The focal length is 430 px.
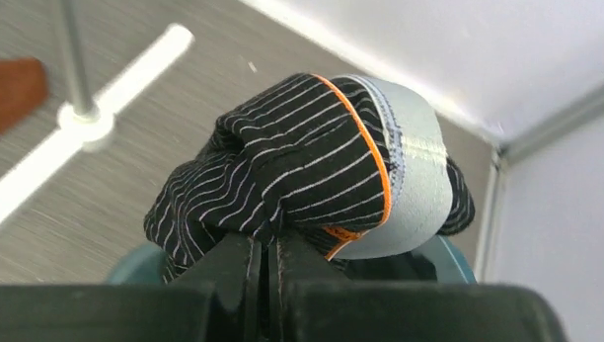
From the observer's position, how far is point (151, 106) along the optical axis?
512 mm

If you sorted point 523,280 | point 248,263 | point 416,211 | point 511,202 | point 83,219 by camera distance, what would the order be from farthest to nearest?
point 511,202, point 523,280, point 83,219, point 416,211, point 248,263

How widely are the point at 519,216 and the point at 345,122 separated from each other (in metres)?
0.629

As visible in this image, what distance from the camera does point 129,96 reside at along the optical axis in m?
0.488

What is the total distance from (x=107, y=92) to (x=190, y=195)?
0.420m

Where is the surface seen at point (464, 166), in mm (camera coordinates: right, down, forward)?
(242, -7, 656)

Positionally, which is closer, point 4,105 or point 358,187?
point 358,187

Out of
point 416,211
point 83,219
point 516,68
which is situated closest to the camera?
point 416,211

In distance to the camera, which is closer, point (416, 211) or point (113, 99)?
point (416, 211)

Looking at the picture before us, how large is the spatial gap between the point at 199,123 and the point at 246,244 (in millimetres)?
447

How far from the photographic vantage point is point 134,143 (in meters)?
0.485

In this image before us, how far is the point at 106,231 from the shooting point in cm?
43.6

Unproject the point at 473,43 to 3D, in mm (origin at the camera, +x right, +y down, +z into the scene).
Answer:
(241, -180, 615)

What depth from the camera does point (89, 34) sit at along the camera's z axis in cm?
52.1

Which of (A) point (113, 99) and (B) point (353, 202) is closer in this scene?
(B) point (353, 202)

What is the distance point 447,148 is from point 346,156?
58.8 centimetres

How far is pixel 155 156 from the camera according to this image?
19.20 inches

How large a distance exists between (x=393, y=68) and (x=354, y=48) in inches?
2.73

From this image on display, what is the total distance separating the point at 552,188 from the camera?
62.5cm

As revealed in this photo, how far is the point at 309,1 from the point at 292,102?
581 mm

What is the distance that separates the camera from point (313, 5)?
0.652 metres

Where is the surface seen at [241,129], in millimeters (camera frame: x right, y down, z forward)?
(-17, -11, 119)

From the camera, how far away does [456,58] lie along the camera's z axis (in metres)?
0.643
